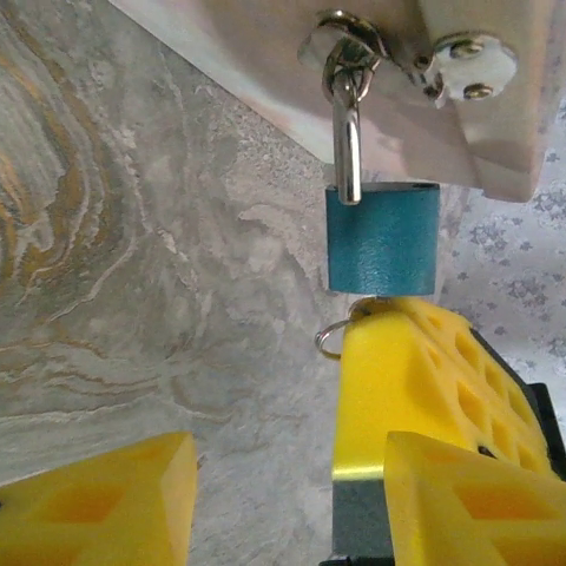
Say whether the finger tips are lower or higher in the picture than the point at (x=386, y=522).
higher
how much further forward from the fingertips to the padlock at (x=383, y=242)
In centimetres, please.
2.5 centimetres
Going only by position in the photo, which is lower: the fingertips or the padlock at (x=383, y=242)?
the fingertips
